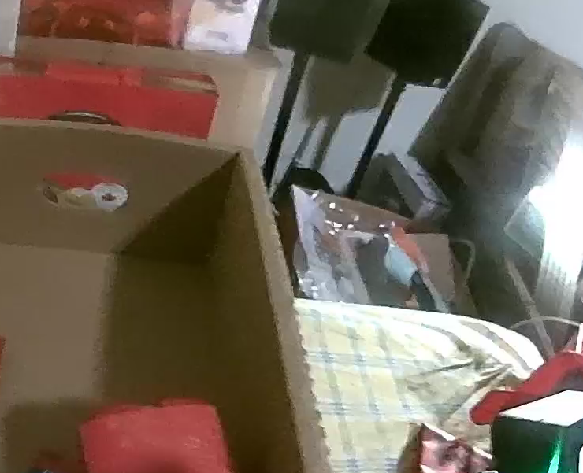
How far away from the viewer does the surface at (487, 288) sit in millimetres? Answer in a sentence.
It's roughly 818 millimetres from the lens.
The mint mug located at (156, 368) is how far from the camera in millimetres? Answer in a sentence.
The camera can't see the mint mug from here.
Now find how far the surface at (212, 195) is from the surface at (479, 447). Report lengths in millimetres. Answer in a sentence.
The distance is about 285 millimetres.
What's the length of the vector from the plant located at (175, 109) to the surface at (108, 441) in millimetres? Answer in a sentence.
I can't answer that: there isn't a plant in the photo.
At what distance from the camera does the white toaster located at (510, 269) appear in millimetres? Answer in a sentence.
I can't tell, because I don't see any white toaster.
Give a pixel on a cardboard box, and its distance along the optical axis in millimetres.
(298, 384), 184 millimetres
